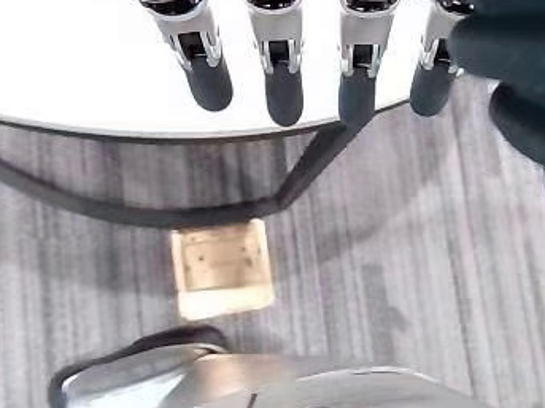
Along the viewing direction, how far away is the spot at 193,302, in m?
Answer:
0.555
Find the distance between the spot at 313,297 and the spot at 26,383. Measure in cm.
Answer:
31.4
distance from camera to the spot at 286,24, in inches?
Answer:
5.7
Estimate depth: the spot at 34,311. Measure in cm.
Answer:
53.8
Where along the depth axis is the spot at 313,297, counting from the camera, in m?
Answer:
0.572
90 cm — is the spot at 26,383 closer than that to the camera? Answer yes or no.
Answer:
yes
